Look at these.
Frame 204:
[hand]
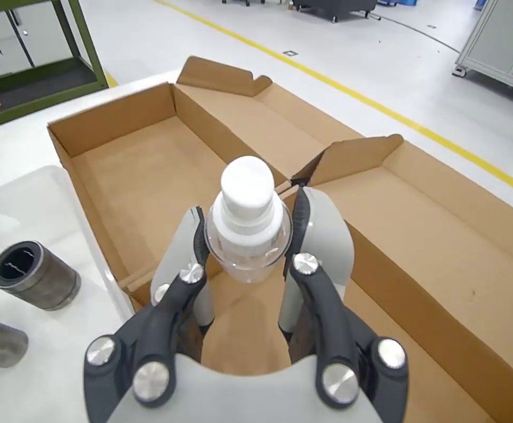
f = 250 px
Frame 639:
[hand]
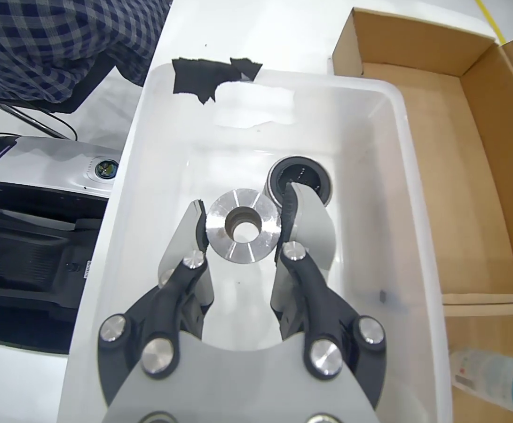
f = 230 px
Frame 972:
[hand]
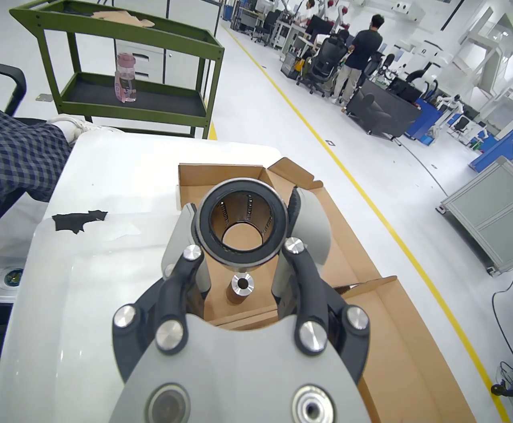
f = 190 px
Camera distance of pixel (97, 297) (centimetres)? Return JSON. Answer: {"estimate_cm": 28.4}
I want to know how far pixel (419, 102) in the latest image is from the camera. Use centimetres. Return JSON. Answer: {"estimate_cm": 288.8}
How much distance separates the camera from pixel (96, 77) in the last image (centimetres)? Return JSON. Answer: {"estimate_cm": 93.8}
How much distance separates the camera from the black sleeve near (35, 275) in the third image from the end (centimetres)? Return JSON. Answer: {"estimate_cm": 22.6}
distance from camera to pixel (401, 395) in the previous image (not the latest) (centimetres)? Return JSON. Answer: {"estimate_cm": 14.2}
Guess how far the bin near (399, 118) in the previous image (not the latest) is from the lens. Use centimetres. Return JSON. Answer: {"estimate_cm": 16.4}
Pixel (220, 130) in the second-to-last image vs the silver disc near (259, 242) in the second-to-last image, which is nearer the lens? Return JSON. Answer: {"estimate": "silver disc near (259, 242) in the second-to-last image"}
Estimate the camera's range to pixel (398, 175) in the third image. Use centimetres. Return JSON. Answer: {"estimate_cm": 221.1}
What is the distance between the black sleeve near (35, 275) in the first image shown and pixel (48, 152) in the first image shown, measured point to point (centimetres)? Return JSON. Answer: {"estimate_cm": 30.2}
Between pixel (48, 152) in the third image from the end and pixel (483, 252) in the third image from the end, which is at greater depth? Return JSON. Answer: {"estimate": "pixel (48, 152) in the third image from the end"}
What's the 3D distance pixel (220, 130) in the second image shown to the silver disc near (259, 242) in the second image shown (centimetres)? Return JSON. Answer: {"estimate_cm": 15.7}
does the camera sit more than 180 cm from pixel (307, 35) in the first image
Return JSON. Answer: {"estimate": true}
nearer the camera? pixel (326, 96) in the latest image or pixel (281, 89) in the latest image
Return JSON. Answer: {"estimate": "pixel (281, 89) in the latest image"}
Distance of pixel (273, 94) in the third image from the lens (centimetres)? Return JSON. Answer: {"estimate_cm": 272.2}
